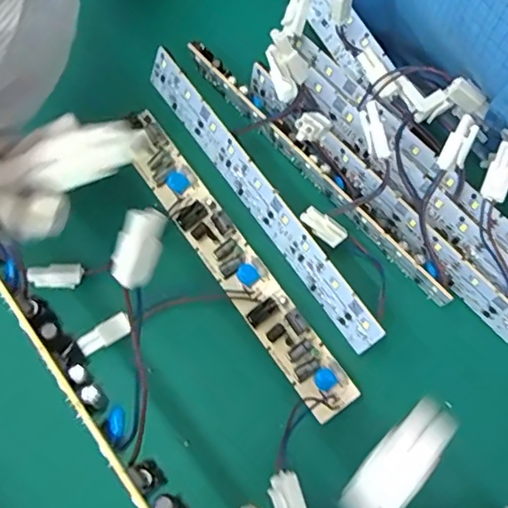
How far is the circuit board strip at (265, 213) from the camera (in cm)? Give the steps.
Opposite edges: (154, 62), (373, 345)
Physical size ≈ 18.5 cm
Size in the image = √((373 - 154)² + (345 - 62)²) = 358 px
Focal length ≈ 520 px
Depth = focal length × physical size / size in the image = 520 × 18.5 / 358 = 26.9 cm
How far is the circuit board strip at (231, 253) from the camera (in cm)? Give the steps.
Opposite edges: (131, 116), (344, 408)
Physical size ≈ 18.6 cm
Size in the image = √((344 - 131)² + (408 - 116)²) = 361 px
Depth = focal length × physical size / size in the image = 520 × 18.6 / 361 = 26.8 cm
